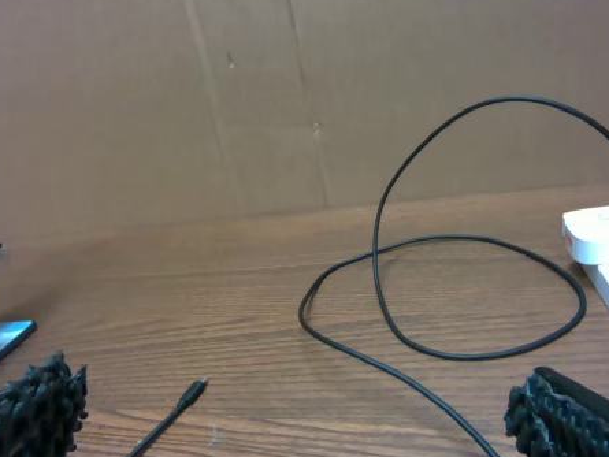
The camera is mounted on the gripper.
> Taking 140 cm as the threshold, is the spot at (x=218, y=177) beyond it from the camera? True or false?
false
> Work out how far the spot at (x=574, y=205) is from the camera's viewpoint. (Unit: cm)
roughly 51.3 cm
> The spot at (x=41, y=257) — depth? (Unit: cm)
roughly 73.0 cm
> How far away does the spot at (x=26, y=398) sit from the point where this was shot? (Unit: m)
roughly 0.077 m
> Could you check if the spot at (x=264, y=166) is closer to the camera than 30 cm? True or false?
false
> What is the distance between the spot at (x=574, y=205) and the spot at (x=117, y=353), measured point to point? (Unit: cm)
roughly 52.9 cm
